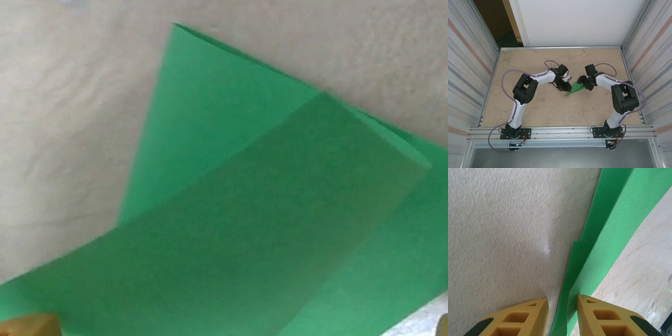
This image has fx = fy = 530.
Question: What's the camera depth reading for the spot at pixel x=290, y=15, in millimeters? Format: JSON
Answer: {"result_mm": 100}

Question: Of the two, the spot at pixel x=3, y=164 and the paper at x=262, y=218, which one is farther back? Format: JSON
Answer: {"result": "spot at pixel x=3, y=164"}

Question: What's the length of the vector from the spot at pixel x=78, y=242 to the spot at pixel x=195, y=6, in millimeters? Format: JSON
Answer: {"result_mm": 70}

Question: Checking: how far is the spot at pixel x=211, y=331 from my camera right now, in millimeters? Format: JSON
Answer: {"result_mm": 117}

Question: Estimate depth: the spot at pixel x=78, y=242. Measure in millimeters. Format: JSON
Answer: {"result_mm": 140}

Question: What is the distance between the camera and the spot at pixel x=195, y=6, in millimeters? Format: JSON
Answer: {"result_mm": 108}

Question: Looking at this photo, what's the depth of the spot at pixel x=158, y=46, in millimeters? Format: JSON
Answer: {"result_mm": 114}

